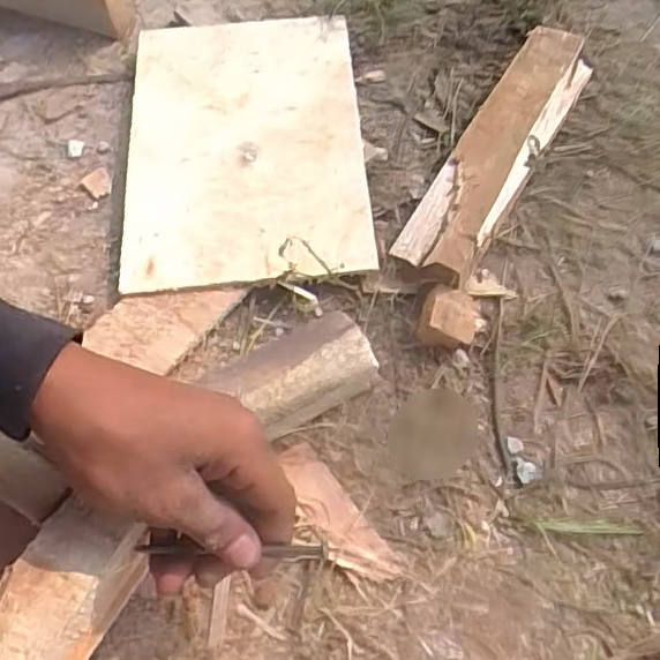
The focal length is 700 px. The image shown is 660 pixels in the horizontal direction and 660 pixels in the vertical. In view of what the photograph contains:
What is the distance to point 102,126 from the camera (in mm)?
590

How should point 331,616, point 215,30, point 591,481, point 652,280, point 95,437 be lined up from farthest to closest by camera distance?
point 215,30 > point 652,280 > point 591,481 > point 331,616 > point 95,437

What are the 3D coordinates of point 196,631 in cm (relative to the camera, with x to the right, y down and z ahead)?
(-7.6, 17.1, 39.6)

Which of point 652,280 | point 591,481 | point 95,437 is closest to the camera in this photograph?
point 95,437

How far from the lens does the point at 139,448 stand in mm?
291

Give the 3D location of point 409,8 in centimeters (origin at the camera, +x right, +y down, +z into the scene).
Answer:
(7.1, -29.0, 63.0)

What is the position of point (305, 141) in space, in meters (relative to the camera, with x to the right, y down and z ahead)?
(-0.020, -0.148, 0.549)

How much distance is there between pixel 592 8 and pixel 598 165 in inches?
6.93

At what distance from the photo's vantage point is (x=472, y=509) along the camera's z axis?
43.1 centimetres

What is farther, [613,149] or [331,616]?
[613,149]

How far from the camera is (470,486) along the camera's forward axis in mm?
437

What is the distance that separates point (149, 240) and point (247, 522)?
252 millimetres

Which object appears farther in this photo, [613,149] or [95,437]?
[613,149]

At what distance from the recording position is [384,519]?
0.429m

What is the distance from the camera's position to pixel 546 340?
18.83 inches

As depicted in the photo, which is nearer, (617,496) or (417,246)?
(617,496)

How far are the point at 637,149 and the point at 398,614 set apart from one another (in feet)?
1.283

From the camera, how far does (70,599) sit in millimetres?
319

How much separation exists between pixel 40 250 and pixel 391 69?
0.327 meters

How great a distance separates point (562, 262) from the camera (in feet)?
1.671

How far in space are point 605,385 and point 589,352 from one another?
25 millimetres

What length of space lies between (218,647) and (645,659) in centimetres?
24.0

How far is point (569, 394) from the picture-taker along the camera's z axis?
0.468m
